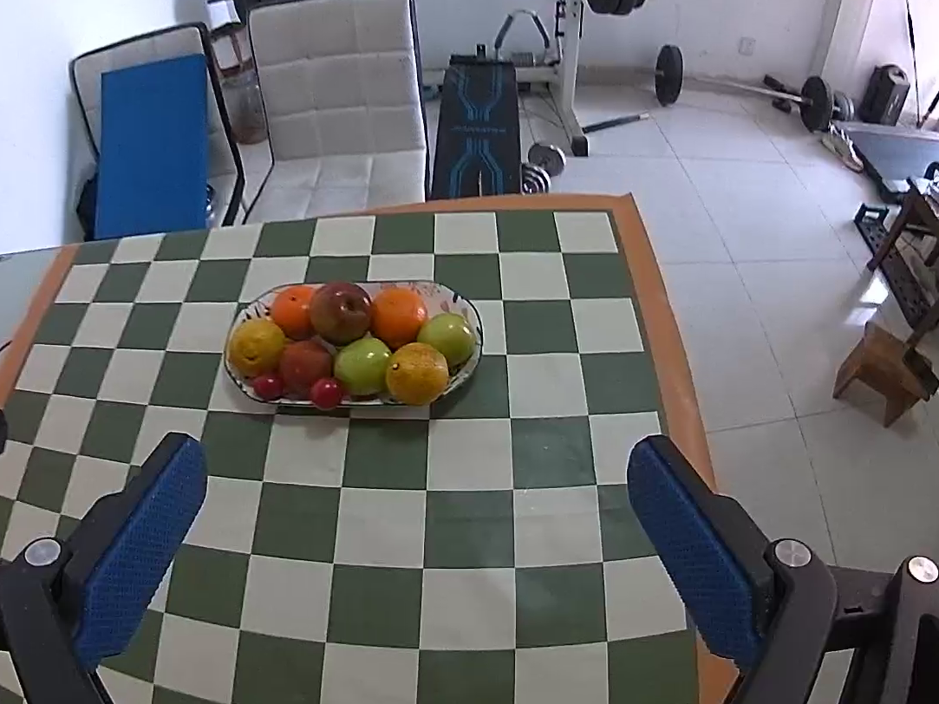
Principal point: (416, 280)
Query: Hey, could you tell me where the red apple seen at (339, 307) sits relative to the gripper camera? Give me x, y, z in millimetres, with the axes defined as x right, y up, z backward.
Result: (-72, -18, -511)
